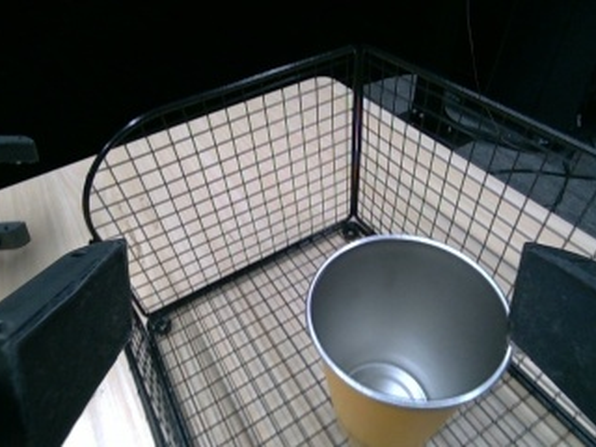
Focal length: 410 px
What distance separates the point at [589, 118] from the camera? A rough figure will do.
=> 1.5 metres, roughly.
Compare the depth of the point at [496, 250] and the point at [578, 108]; which is closer to the camera?
=> Closer: the point at [496, 250]
Compare the point at [516, 257] with the point at [513, 25]: which one is closer to the camera?
=> The point at [516, 257] is closer to the camera.
